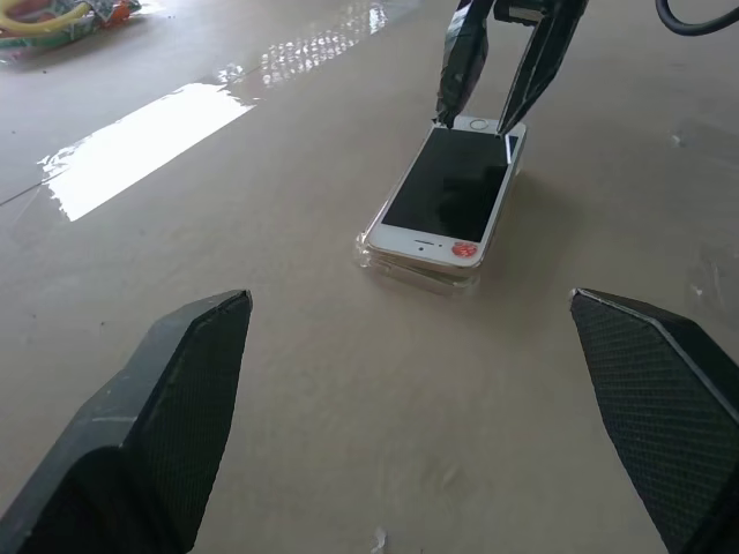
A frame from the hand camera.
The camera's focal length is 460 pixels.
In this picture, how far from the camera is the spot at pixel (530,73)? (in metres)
0.209 metres
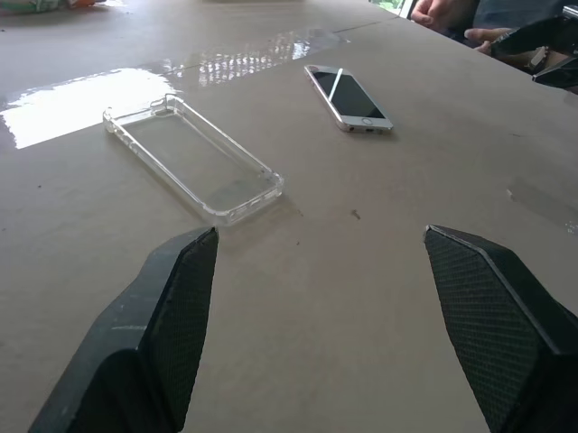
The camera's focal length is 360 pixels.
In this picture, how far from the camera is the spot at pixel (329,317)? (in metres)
0.155 metres
